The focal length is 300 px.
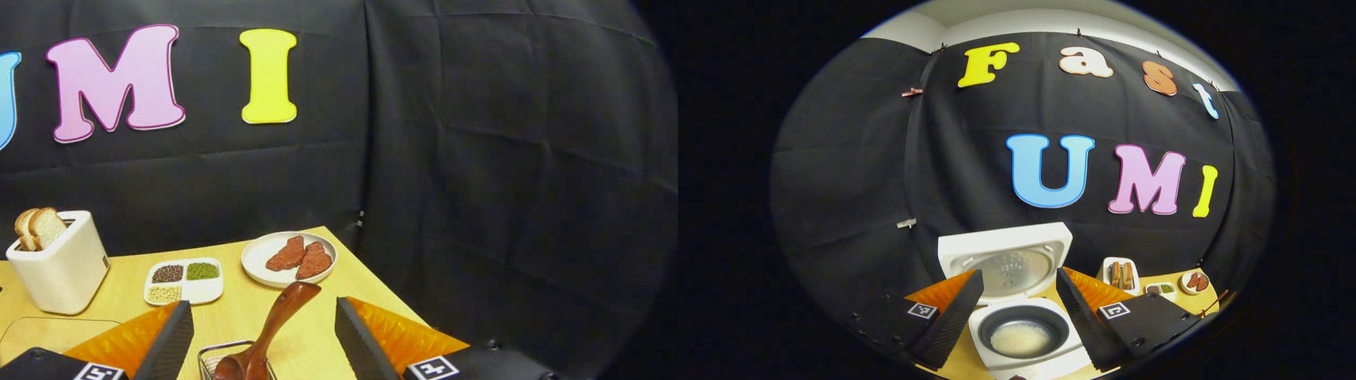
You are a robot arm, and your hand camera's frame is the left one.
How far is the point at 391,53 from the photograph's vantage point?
87.2 centimetres

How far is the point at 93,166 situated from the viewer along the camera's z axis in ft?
1.717

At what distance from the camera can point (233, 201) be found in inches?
30.32

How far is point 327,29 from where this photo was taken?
0.798 m

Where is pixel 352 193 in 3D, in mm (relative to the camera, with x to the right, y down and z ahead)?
(52, 15, 1017)

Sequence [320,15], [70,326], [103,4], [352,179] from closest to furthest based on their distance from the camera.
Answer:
[70,326] → [103,4] → [320,15] → [352,179]

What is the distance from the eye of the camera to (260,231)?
2.778 feet

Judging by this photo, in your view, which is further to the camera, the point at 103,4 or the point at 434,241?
the point at 434,241

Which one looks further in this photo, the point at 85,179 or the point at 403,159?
the point at 403,159

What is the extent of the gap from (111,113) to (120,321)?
0.551 m

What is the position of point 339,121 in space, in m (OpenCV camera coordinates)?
(0.009, -0.246, 0.905)

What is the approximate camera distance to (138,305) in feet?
1.282

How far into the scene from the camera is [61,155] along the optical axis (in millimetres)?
459

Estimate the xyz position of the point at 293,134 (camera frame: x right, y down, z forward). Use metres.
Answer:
(-0.131, -0.182, 0.823)

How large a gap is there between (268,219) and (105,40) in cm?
75.0

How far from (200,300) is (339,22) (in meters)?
0.972

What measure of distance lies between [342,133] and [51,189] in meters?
0.895

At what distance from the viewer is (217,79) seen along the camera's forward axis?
652mm

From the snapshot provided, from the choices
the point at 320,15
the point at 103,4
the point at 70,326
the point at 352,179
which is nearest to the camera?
the point at 70,326

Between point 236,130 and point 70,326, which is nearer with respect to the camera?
point 70,326

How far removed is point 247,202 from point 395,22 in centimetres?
83.8

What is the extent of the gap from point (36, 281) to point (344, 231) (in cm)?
94.0

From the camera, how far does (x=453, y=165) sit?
819mm
